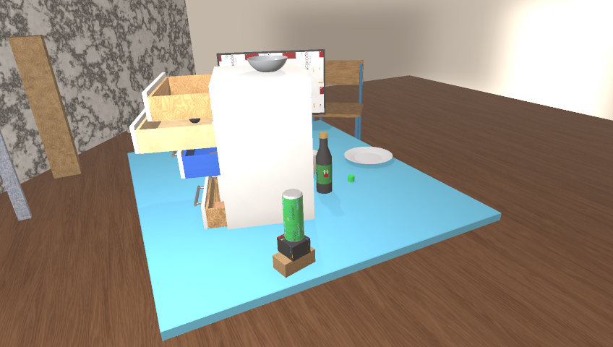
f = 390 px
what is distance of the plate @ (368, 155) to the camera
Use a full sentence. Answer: The plate @ (368, 155) is at a depth of 1.797 metres.
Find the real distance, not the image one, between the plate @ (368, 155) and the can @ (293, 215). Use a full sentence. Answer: The straight-line distance between the plate @ (368, 155) and the can @ (293, 215) is 0.896 metres.
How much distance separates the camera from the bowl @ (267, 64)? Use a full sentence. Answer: In camera coordinates, the bowl @ (267, 64) has a depth of 1.196 metres.
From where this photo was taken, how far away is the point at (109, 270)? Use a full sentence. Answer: The distance between the lens and the point at (109, 270) is 2.195 metres.
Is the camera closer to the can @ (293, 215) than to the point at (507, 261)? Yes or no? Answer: Yes.
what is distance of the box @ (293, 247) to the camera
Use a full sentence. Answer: The depth of the box @ (293, 247) is 1.003 metres.
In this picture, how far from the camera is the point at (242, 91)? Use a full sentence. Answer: Relative to the camera, the point at (242, 91) sits at a depth of 1.087 metres.
